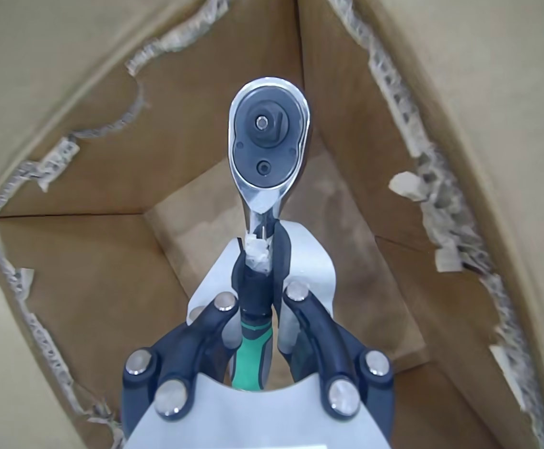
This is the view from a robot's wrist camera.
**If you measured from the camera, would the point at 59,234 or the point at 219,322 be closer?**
The point at 219,322.

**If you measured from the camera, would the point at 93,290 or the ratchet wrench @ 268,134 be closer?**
The ratchet wrench @ 268,134.

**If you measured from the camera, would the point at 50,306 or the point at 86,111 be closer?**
The point at 86,111.

